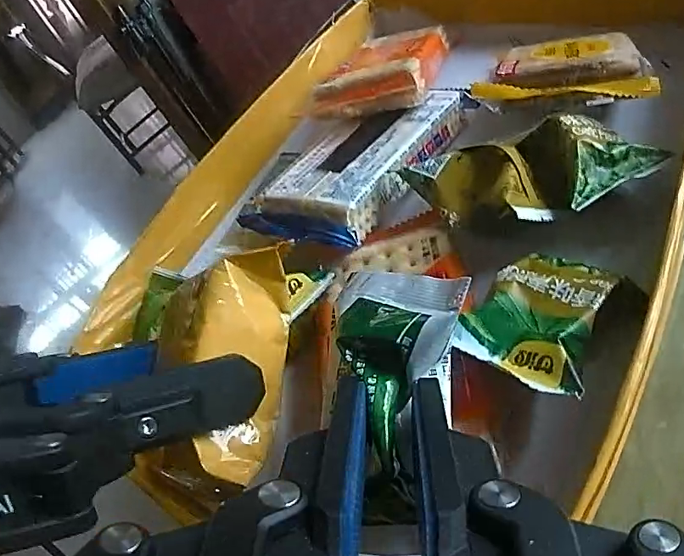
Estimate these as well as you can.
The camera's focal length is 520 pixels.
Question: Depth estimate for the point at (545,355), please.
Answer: Looks like 134mm.

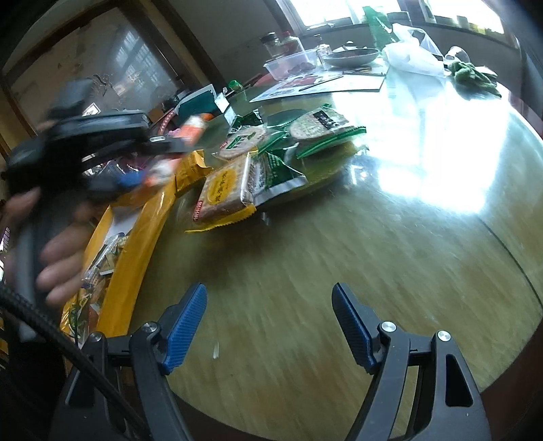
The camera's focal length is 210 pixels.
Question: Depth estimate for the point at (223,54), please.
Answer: Looks like 1306mm.

